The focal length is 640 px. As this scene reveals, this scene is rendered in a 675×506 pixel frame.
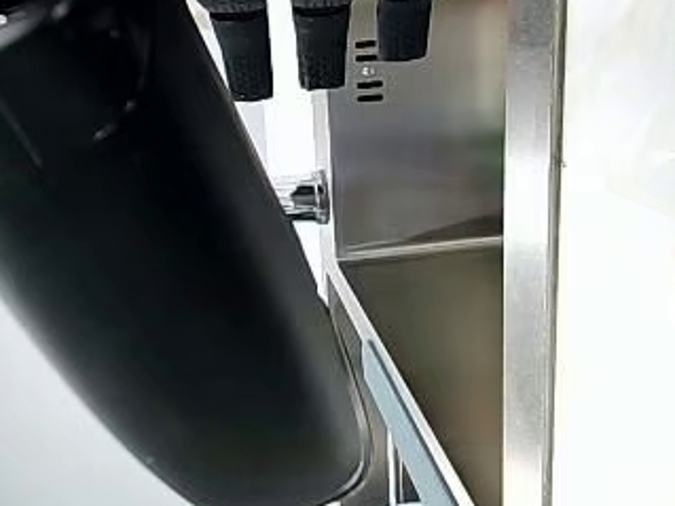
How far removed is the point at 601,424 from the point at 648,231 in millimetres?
60

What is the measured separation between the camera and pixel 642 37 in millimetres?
148

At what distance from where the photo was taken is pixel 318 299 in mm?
79

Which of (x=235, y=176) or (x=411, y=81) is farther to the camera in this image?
(x=411, y=81)

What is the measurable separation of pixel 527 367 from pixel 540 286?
0.031 metres

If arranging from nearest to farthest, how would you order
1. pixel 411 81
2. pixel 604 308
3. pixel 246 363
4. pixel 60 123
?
pixel 60 123
pixel 246 363
pixel 604 308
pixel 411 81

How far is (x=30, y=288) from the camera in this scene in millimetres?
58

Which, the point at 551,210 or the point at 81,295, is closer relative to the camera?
the point at 81,295

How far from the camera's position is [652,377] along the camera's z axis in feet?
0.540

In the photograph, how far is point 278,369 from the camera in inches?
2.84

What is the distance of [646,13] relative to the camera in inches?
5.72

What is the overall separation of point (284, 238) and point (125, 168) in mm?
23

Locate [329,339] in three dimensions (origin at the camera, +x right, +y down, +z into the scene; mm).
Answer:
(-1, 11, 81)

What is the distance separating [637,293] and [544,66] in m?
0.064

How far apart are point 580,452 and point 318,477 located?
0.455 ft

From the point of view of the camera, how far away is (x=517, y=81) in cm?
19.6

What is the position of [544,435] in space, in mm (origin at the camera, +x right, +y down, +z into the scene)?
(63, 55, 215)

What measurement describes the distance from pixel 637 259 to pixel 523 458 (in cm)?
9.6

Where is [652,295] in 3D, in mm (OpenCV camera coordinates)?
(72, 9, 160)

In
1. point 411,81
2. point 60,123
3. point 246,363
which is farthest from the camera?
point 411,81

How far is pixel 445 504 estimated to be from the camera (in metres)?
0.325

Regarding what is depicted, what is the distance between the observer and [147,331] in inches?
2.43

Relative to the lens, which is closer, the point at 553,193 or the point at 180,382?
the point at 180,382
